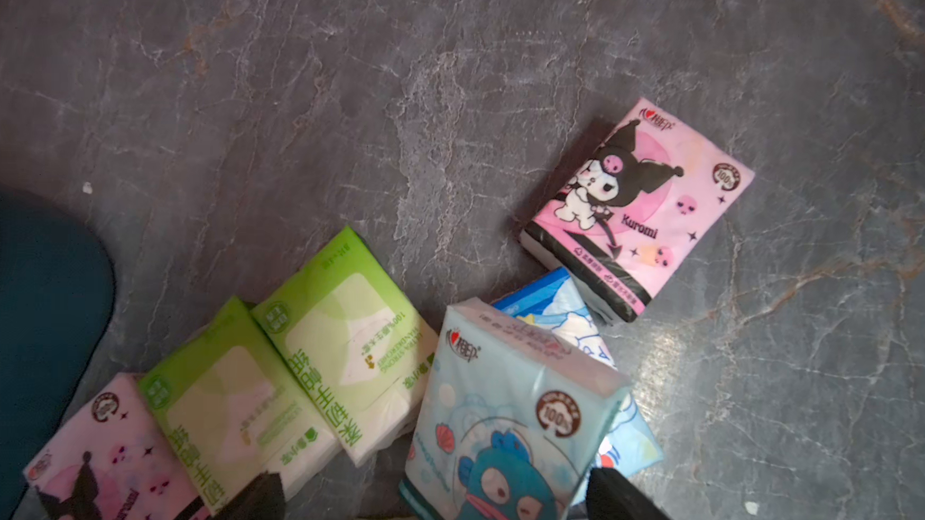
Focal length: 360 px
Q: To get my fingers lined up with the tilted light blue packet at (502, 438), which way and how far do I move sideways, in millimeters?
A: 19 to the right
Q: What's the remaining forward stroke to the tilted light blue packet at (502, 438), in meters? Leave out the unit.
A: 0.009
